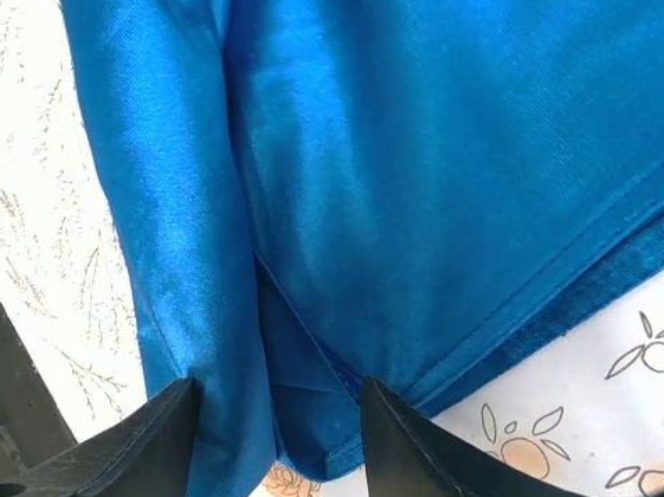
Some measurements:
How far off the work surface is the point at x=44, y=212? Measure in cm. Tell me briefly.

The point at x=44, y=212 is 0.0 centimetres above the work surface.

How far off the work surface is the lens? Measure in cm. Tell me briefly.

The lens's height over the work surface is 13.2 centimetres.

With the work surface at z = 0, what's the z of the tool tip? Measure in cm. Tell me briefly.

To bring its tips level with the work surface, the hand must descend 2.3 centimetres.

